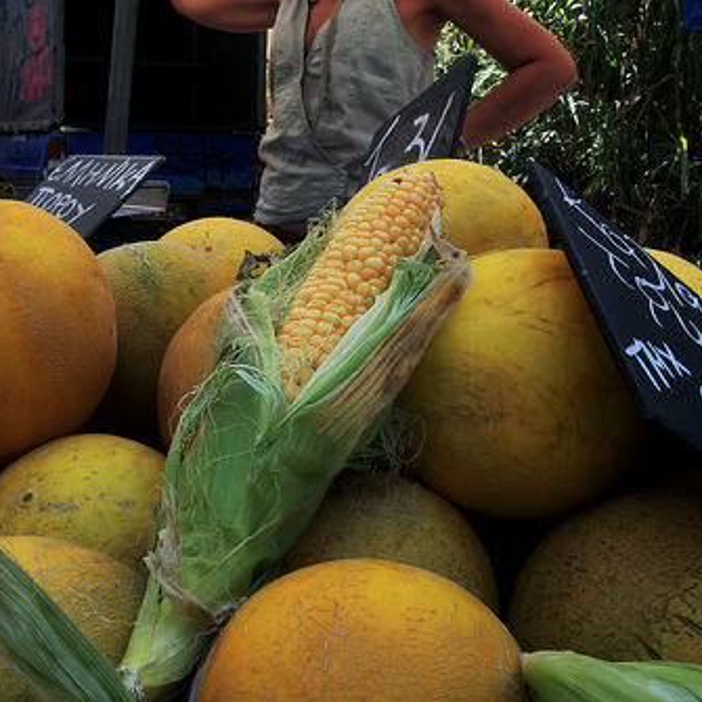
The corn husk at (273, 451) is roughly 70 mm across.
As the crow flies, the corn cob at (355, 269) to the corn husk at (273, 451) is 117 mm.
